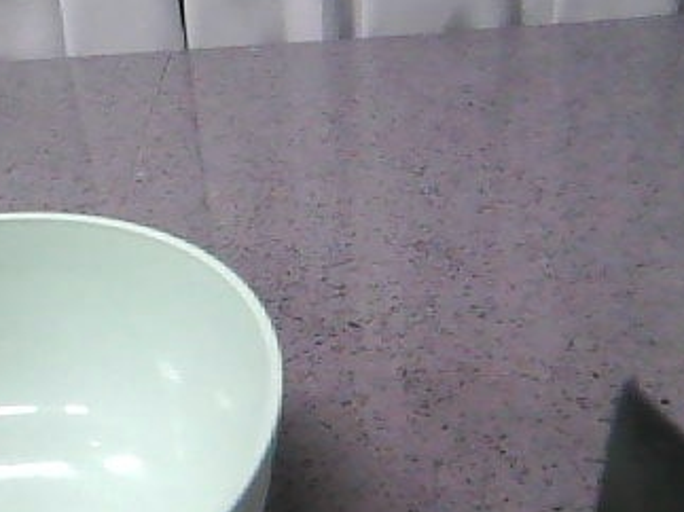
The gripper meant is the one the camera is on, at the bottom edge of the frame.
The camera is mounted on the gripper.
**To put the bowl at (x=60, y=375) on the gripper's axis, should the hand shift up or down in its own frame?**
down

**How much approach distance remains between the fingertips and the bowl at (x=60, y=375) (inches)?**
~9.2 in

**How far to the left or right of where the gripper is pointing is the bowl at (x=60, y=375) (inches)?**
left 2.6 in

